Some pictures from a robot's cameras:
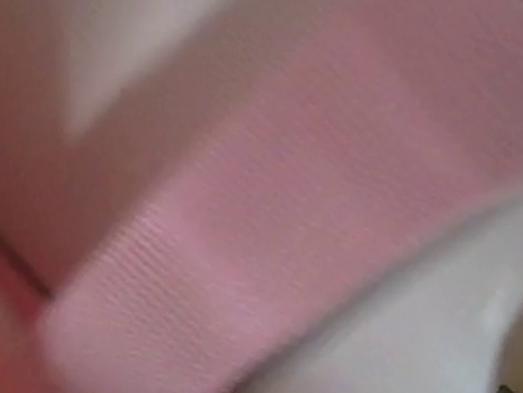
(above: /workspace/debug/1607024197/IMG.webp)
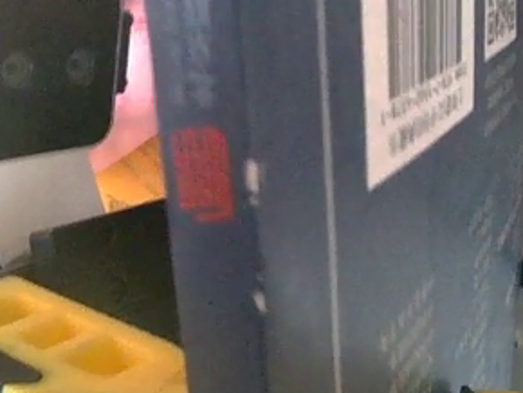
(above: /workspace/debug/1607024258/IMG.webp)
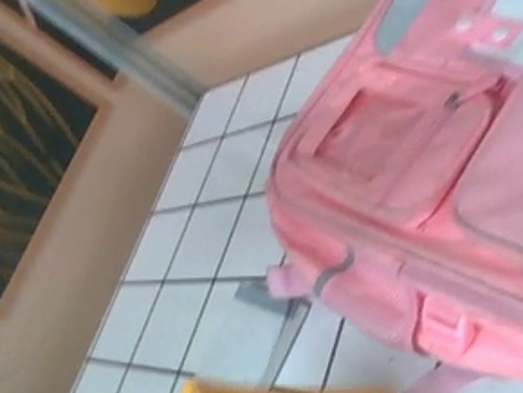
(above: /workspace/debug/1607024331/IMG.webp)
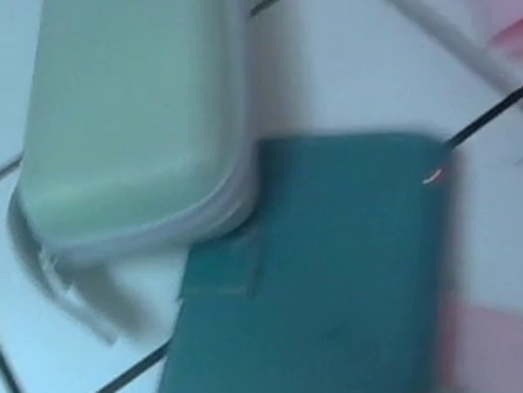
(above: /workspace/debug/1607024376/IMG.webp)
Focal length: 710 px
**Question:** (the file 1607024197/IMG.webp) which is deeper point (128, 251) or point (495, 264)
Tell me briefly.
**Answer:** Of point (128, 251) and point (495, 264), the more distant from the viewpoint is point (128, 251).

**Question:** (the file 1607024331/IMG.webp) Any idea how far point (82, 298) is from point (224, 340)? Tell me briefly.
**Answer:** The distance from point (82, 298) to point (224, 340) is 31.1 cm.

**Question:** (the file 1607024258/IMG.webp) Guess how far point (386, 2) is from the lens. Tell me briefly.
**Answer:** Seen from the camera, point (386, 2) lies at a depth of 6.3 cm.

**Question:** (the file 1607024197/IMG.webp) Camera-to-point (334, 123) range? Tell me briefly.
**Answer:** In camera coordinates, point (334, 123) has a depth of 9.1 cm.

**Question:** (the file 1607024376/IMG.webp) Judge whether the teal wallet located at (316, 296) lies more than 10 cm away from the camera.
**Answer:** yes

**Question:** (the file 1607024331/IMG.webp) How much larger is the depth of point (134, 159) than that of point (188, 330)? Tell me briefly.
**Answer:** Compared with point (188, 330), point (134, 159) is farther from the lens by 26.9 cm.

